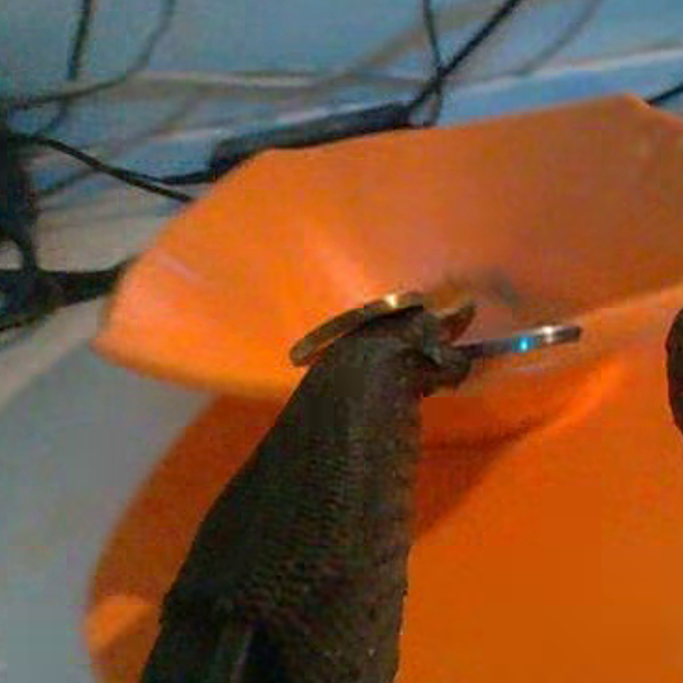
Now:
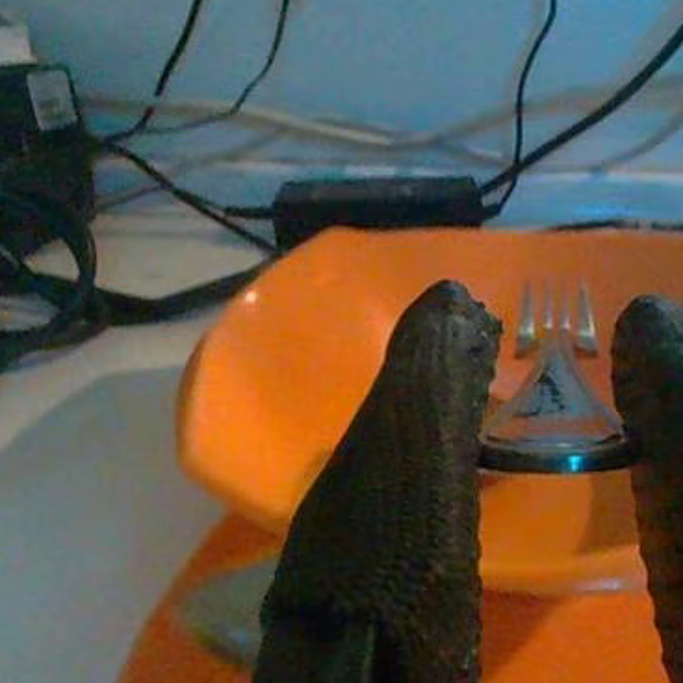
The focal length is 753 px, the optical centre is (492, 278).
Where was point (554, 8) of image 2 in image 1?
out of view
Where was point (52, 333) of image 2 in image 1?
[7, 316]
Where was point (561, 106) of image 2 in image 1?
[472, 10]
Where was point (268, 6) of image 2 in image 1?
out of view
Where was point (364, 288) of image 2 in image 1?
[290, 205]
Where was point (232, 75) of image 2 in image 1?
[142, 45]
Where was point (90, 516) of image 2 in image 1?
[67, 464]
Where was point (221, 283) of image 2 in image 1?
hidden
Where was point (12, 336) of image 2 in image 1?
out of view
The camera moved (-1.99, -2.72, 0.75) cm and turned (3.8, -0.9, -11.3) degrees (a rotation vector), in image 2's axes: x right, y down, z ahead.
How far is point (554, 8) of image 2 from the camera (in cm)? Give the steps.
Match in image 1: out of view, so can't triangulate
Depth by eye ≈ 47.0 cm
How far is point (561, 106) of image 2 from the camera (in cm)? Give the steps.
Match in image 1: (472, 10)
Lens distortion: small
With the camera's turn undone = (472, 10) rotated by (-3.8, 0.9, 11.3) degrees = (531, 67)
Parallax in y = 67 − 106 = -39 px
Pixels from centre = 67 − 278 = -211 px
Depth = (focal length × move down − pixels from centre × move ahead) / parallax = (753 × (-2.72) − (-211) × 0.75) / (-39) = (-2048.16 − (-158.25)) / (-39) = -1889.91 / (-39) = 48.5 cm
